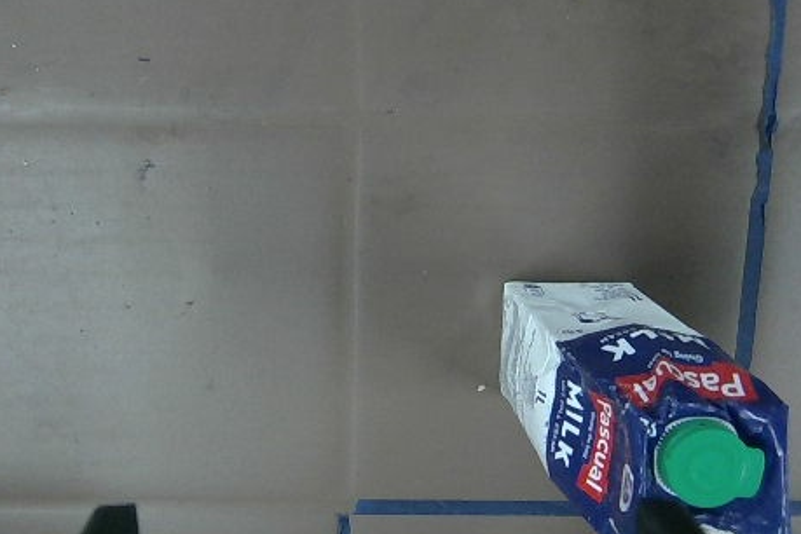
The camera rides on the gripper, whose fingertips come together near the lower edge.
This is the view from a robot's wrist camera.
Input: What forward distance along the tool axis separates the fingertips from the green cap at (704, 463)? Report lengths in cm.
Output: 12.5 centimeters.
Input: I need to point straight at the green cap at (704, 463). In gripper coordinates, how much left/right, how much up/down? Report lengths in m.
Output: Shift 0.123 meters to the right and 0.038 meters down.
